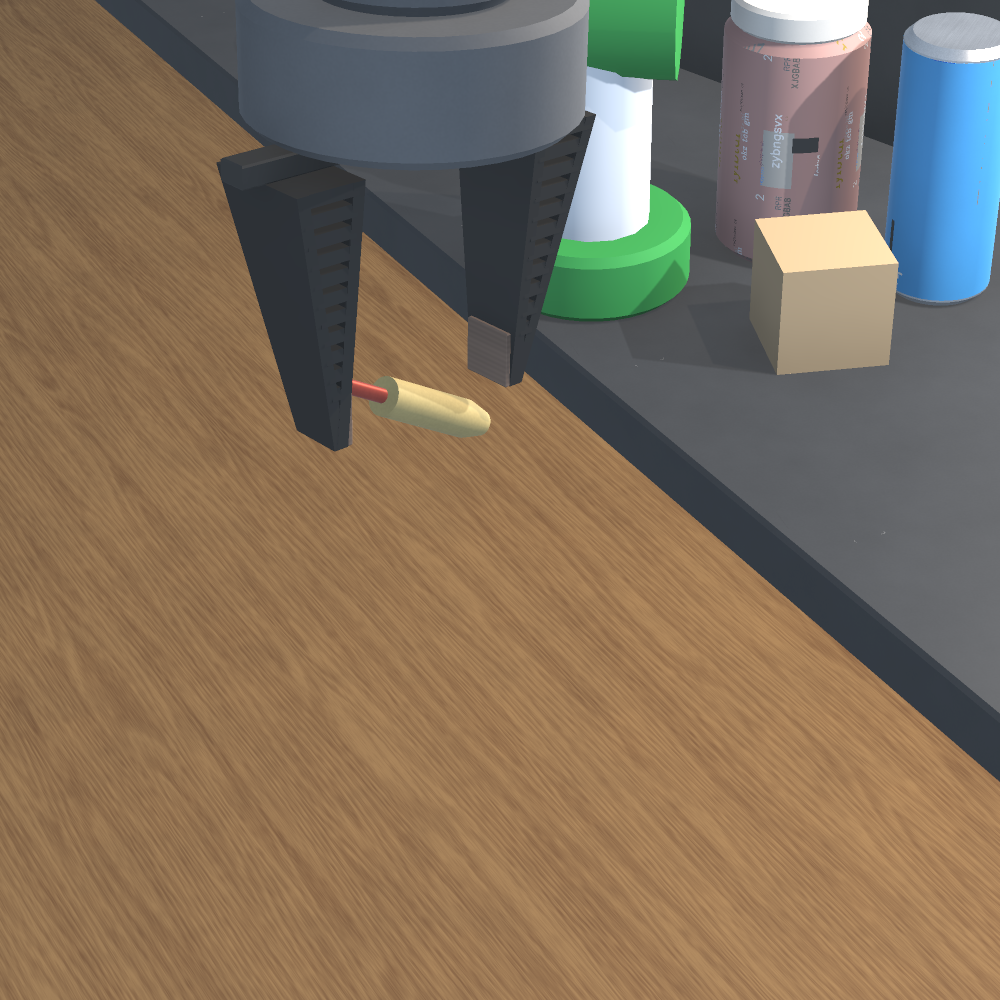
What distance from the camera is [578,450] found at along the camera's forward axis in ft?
7.028

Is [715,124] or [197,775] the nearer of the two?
[715,124]

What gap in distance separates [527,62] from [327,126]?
0.156ft

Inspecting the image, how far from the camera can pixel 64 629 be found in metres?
1.922

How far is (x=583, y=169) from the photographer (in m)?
1.075

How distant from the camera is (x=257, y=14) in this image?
1.701 ft

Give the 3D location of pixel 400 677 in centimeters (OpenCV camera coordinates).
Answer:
(-8.2, 14.6, 186.2)

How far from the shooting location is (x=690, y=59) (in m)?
1.343

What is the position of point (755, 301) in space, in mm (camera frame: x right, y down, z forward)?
(123, -96, 1087)

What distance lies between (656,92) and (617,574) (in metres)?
0.720

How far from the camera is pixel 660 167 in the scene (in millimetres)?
1242

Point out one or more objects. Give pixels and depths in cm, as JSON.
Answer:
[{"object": "jar", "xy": [790, 112], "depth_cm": 109.0}, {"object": "plug", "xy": [423, 407], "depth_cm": 58.4}]

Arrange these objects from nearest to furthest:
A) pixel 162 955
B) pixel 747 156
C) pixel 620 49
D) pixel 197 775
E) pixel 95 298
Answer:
pixel 620 49
pixel 747 156
pixel 162 955
pixel 197 775
pixel 95 298

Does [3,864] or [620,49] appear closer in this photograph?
[620,49]

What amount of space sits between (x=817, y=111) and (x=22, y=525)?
1146 mm

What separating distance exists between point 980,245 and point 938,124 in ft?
0.232

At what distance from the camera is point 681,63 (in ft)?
4.429

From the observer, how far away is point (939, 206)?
107.7 cm
